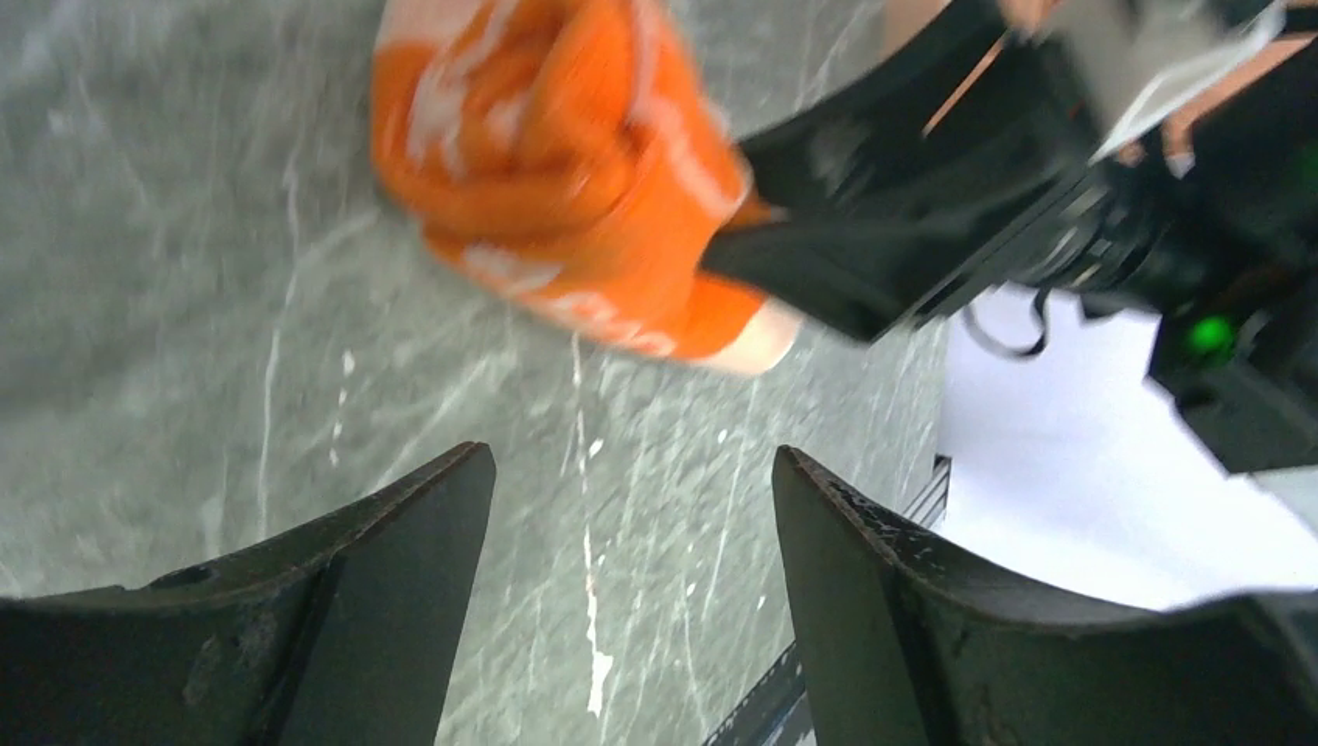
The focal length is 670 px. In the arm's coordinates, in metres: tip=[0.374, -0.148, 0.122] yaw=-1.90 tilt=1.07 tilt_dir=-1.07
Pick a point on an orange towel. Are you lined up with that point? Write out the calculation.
Orange towel: at (555, 154)
Going straight down, the gripper lands at: (369, 388)
Offset right in the picture ≈ 0.008 m
Offset up in the picture ≈ 0.068 m
Picture right, in the arm's axes = (cos(yaw), sin(yaw)) = (cos(-1.90), sin(-1.90)) = (-0.323, -0.946)
Picture up, in the arm's axes = (-sin(yaw), cos(yaw)) = (0.946, -0.323)
Move = offset right × picture right + offset up × picture up = 0.008 × (-0.323, -0.946) + 0.068 × (0.946, -0.323) = (0.062, -0.030) m
Target = tip + move = (0.374, -0.148) + (0.062, -0.030) = (0.436, -0.178) m
Distance to move = √(0.062² + (-0.030)²) = 0.069 m
Lined up (within 0.02 m)? 0.069 ≥ 0.02, so no
